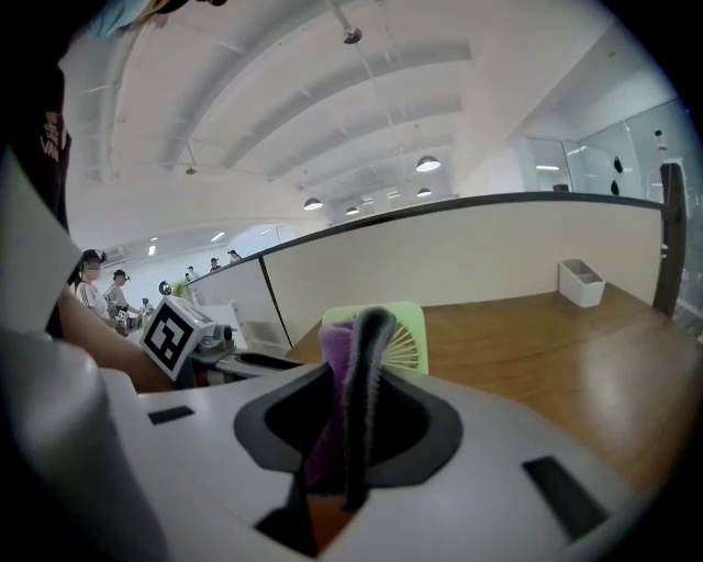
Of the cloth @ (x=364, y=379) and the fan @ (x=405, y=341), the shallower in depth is the cloth.
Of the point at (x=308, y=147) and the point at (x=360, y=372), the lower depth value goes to the point at (x=360, y=372).
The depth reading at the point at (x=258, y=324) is 81.1 cm.
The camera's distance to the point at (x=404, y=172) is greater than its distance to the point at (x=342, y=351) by 484.3 cm.
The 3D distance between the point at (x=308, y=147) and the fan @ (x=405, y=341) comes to 490.9 cm.
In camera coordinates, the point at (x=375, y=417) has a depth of 7.8 cm.
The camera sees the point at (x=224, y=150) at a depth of 261.3 cm.
